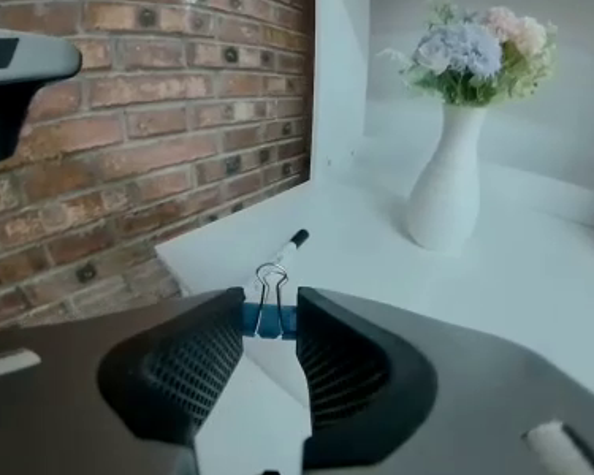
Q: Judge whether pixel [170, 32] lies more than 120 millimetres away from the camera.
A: Yes.
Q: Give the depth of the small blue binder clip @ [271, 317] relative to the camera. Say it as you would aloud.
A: One hundred eighteen millimetres.
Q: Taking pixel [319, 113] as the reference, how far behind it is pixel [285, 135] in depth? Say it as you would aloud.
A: One hundred fifty-two millimetres.
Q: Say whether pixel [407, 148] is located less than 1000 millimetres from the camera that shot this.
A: Yes.
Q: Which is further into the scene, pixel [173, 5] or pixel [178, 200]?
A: Pixel [178, 200].
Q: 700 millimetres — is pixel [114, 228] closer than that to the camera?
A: Yes.
